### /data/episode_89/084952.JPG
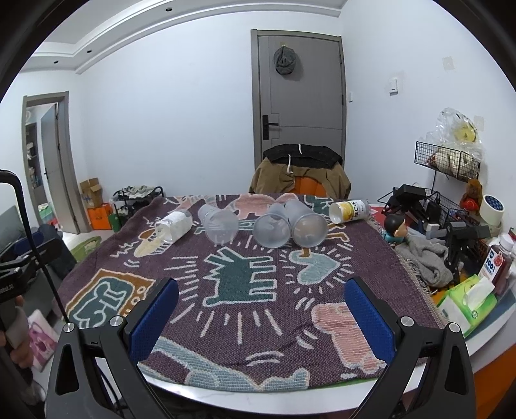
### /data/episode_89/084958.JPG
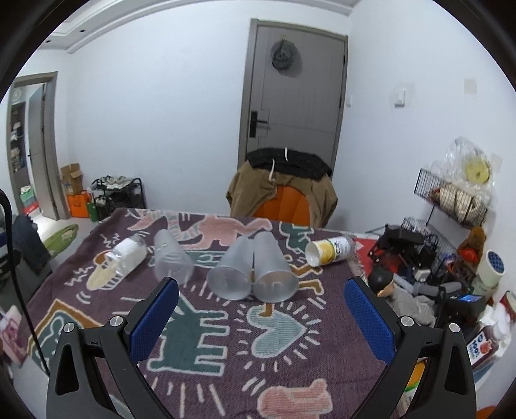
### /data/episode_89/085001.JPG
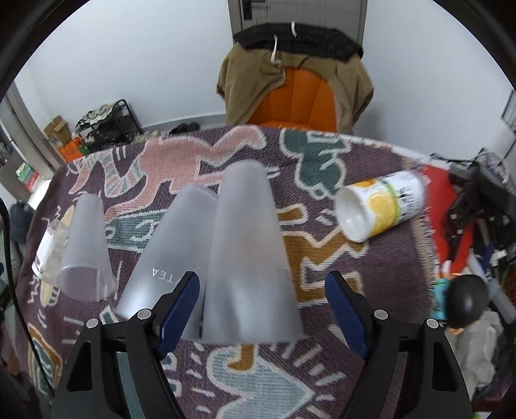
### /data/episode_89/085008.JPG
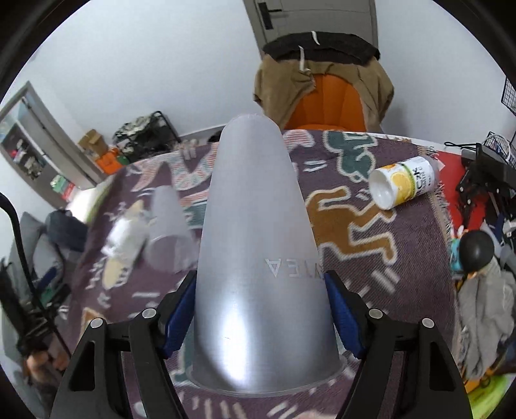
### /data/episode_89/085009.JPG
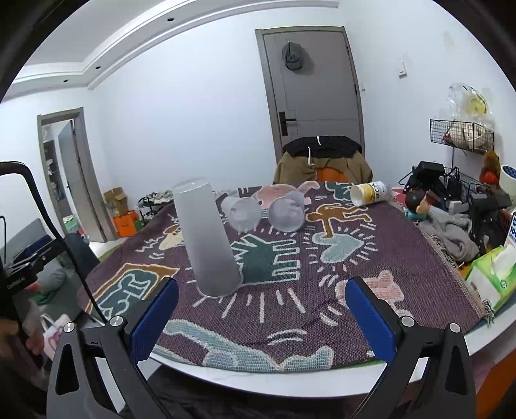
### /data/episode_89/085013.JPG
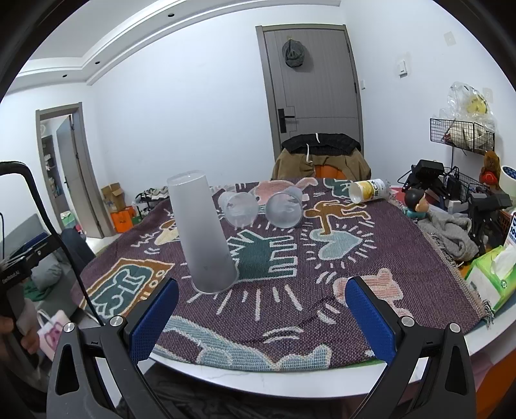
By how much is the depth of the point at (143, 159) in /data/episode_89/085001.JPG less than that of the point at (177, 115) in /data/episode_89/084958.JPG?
1.22 m.
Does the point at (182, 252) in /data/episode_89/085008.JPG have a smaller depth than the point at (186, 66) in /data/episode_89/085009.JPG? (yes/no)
Yes.
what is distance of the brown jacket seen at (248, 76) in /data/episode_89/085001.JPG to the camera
~0.62 m.
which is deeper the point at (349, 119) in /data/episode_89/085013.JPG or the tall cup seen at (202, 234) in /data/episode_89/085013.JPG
The point at (349, 119) in /data/episode_89/085013.JPG.
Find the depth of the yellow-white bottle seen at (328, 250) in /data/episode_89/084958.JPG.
~0.46 m.
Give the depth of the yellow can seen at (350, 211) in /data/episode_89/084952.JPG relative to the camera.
~0.53 m.
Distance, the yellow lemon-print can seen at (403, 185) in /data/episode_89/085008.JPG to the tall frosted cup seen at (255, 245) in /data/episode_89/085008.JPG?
~0.25 m.
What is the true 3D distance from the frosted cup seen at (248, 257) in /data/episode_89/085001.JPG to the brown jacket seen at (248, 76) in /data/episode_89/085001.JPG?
~0.75 m.
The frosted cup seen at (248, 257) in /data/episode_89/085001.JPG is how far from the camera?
~0.15 m.
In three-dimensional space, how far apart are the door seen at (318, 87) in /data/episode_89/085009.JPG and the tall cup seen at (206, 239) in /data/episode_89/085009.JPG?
~1.84 m.
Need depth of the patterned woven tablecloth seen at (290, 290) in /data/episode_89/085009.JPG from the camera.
~0.30 m.
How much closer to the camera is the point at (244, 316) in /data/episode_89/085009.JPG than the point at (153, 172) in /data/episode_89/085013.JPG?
1.79 m.
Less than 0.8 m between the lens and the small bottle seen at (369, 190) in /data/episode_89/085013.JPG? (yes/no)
Yes.
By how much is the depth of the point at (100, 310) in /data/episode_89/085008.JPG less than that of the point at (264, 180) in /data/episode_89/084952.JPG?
0.91 m.
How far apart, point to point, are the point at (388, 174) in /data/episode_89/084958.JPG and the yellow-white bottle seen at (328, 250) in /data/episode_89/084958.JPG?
~0.78 m.
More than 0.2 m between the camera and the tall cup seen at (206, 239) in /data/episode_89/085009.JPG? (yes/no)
Yes.
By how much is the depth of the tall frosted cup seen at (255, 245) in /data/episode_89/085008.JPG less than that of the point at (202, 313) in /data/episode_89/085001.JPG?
0.04 m.
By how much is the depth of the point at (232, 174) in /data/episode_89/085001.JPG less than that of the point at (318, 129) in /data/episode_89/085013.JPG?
1.46 m.
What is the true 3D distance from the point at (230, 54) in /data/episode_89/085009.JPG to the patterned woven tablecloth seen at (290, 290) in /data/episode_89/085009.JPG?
~2.08 m.
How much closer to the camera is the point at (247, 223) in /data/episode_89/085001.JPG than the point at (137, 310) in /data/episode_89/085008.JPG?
0.11 m.
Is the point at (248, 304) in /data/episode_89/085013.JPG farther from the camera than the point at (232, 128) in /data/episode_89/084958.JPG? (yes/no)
No.
